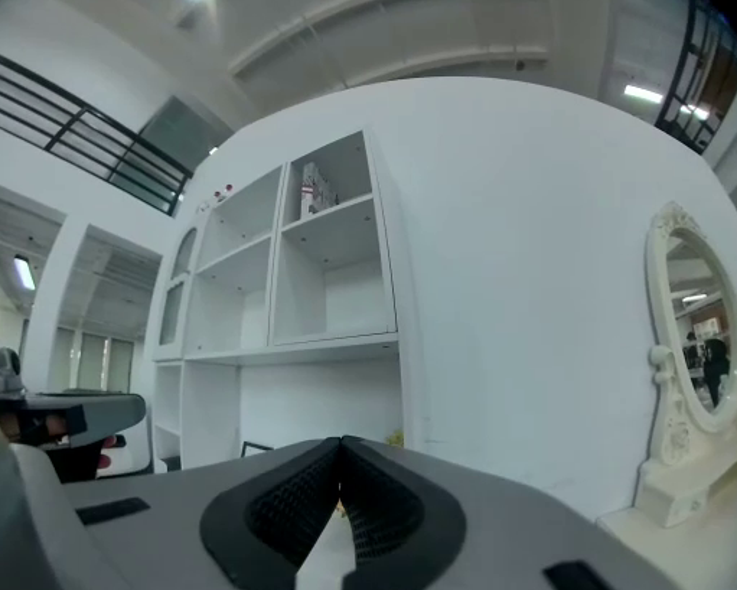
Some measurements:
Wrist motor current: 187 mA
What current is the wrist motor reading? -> The wrist motor current reads 187 mA.
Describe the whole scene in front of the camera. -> A dark-tipped gripper points toward a tall white shelving unit against a white wall, with most of its shelves empty. To the right is a cream vanity with an ornate oval mirror. Dark railings and a pale ceiling with beams are visible above.
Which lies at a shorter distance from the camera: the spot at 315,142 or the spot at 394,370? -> the spot at 394,370
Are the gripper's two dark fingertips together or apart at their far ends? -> Together at the tips
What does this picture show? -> It shows a wide-angle view past a gripper of a white wall with a white shelving unit and an ornate mirror in a large indoor space.
